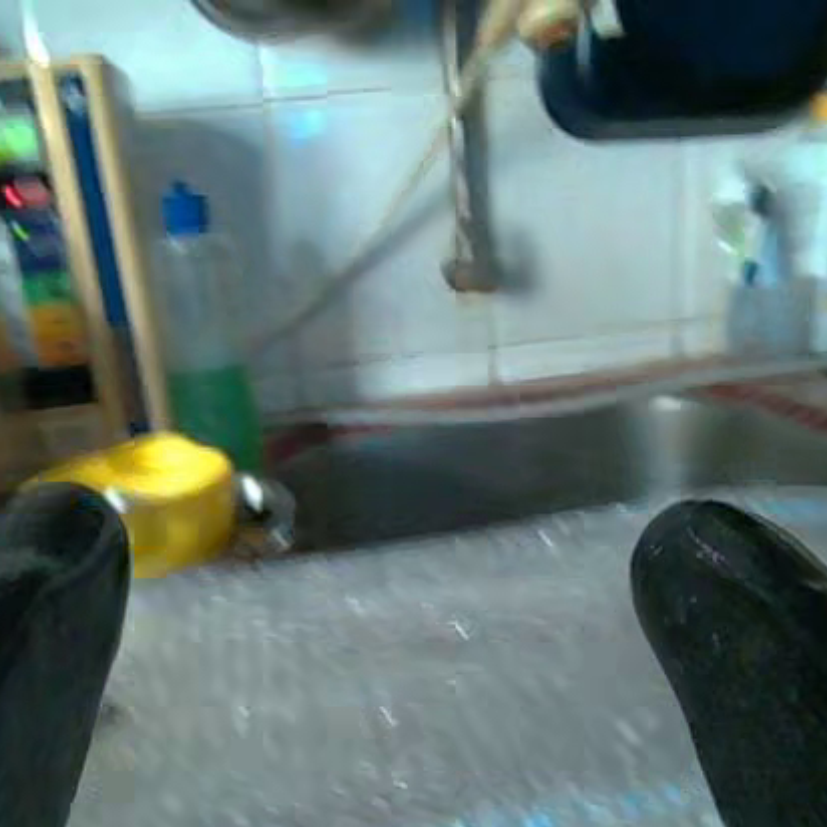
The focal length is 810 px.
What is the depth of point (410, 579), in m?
0.36
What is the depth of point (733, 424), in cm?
67.3
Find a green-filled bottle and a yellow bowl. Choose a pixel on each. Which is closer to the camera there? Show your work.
Green-filled bottle: at (213, 400), depth ≈ 57.9 cm
Yellow bowl: at (191, 506), depth ≈ 40.1 cm
Compare the depths: 40.1 < 57.9
Closer: yellow bowl
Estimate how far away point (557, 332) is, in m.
0.79
